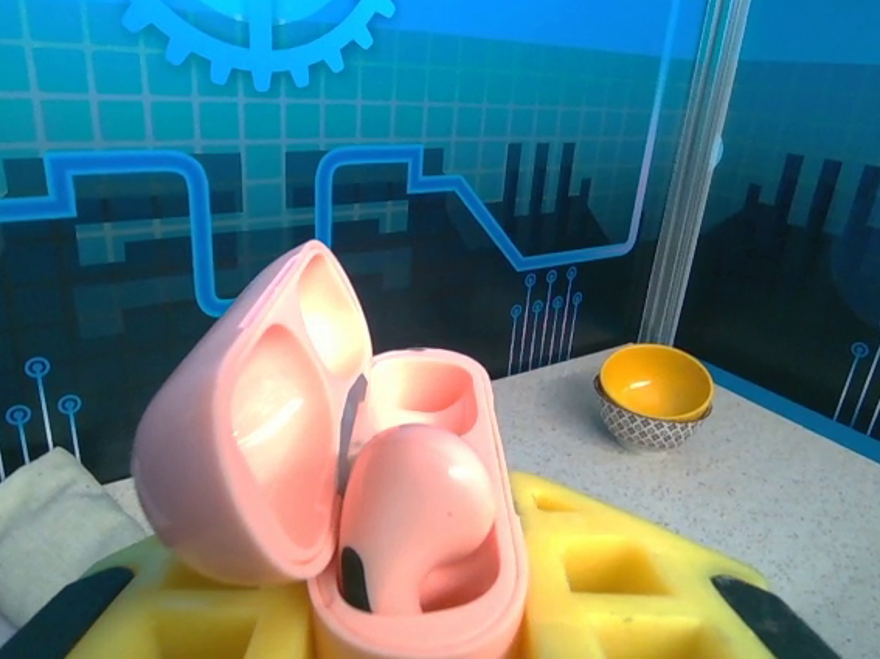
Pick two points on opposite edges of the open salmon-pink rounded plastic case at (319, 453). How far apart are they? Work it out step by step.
True span: about 4.0 cm
Edge pixels: (189, 355), (524, 609)
Apparent span = sqrt((524 - 189)^2 + (609 - 355)^2) = 420 px
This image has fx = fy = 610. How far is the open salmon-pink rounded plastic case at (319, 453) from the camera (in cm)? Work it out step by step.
Distance = focal length * true span / apparent span = 610 * 4.0 / 420 = 5.8 cm
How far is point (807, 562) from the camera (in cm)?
50.3
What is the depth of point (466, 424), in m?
0.087
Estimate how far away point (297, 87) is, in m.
0.531
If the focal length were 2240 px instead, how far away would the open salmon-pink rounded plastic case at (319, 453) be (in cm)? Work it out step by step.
Distance = focal length * true span / apparent span = 2240 * 4.0 / 420 = 21.3 cm
